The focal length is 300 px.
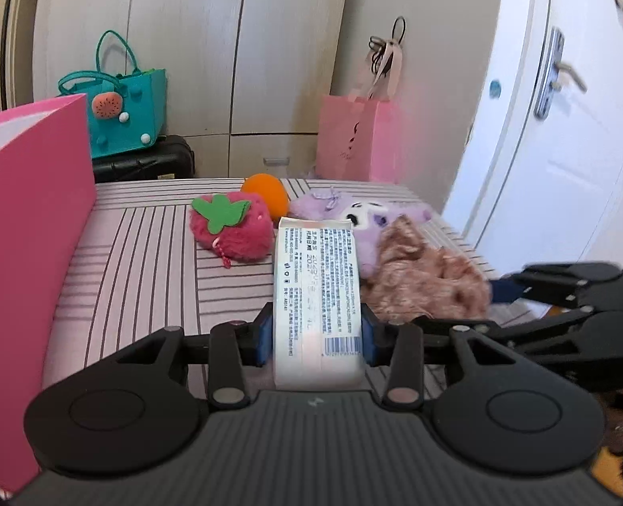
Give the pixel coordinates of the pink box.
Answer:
[35, 217]

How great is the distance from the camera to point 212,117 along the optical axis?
855 mm

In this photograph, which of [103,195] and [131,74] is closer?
[103,195]

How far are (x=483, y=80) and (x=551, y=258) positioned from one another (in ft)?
2.45

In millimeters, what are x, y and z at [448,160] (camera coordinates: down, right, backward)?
(-179, 269, -518)

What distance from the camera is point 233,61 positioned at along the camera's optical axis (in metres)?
0.76

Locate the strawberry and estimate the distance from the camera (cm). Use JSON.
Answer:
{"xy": [230, 227], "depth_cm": 19.9}

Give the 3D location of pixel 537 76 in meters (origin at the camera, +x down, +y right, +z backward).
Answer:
(-0.351, 0.459, -0.387)

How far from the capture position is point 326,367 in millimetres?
129

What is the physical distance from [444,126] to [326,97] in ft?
1.35

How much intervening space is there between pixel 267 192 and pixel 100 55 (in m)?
0.85

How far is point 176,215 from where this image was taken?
0.819 ft

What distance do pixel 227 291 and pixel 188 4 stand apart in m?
0.90

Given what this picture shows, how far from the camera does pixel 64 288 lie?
6.13 inches

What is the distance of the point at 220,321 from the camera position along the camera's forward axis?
0.17 metres

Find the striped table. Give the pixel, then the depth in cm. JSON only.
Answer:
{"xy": [142, 264], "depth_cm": 19.3}

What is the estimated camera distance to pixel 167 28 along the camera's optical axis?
24.04 inches

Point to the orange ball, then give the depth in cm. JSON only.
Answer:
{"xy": [265, 193], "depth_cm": 24.4}

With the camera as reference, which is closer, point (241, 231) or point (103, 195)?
point (241, 231)

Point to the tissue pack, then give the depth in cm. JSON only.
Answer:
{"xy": [316, 297], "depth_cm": 14.2}

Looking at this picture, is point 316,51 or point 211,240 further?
point 316,51

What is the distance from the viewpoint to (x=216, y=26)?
2.194ft
